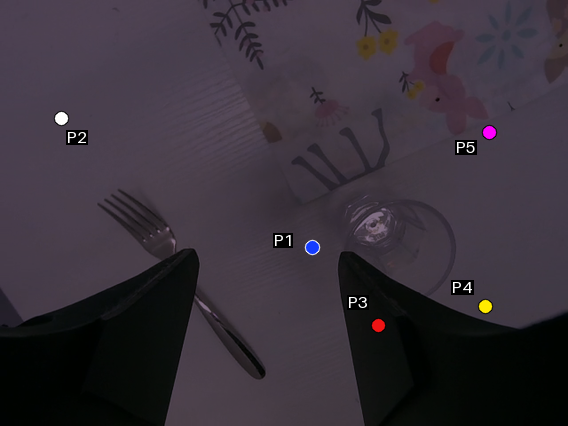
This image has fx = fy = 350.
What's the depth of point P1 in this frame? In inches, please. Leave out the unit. 10.5
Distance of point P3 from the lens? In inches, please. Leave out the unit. 3.7
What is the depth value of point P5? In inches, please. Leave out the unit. 9.6
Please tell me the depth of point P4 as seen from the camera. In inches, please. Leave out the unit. 11.0
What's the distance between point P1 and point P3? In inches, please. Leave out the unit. 6.9
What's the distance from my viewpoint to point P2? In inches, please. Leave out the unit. 9.8
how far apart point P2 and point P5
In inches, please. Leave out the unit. 12.1
